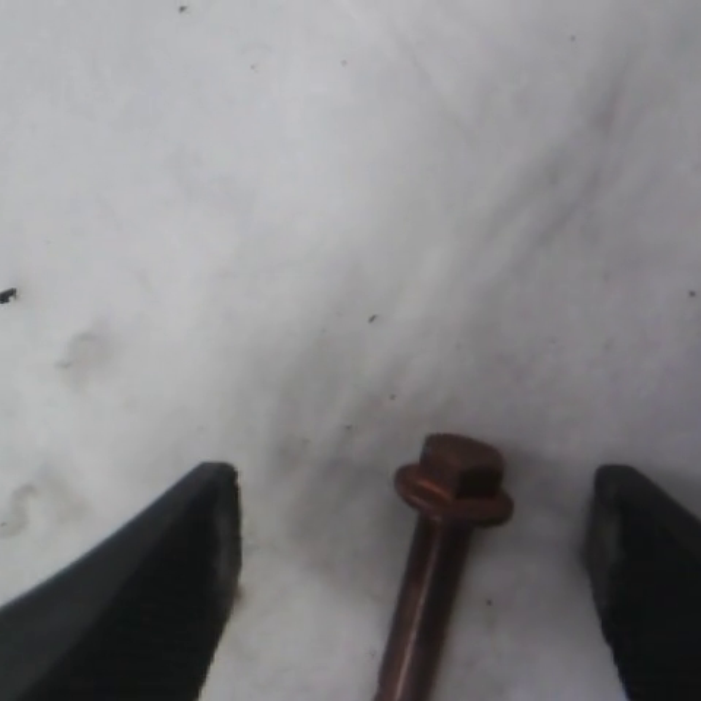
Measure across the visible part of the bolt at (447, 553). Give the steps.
Real size ≈ 4.3 cm
Endpoints: (437, 669), (459, 435)
Size in the image = √((459 − 437)² + (669 − 435)²) = 235 px
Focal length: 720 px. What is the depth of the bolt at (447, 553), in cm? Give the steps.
Distance from the camera = focal length × real size / size in the image = 720 × 4.3 / 235 = 13.2 cm
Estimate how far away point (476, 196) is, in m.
0.131
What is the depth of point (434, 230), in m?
0.133
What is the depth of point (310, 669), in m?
0.139
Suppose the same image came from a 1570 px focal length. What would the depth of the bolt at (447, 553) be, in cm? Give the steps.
Distance from the camera = focal length × real size / size in the image = 1570 × 4.3 / 235 = 28.7 cm
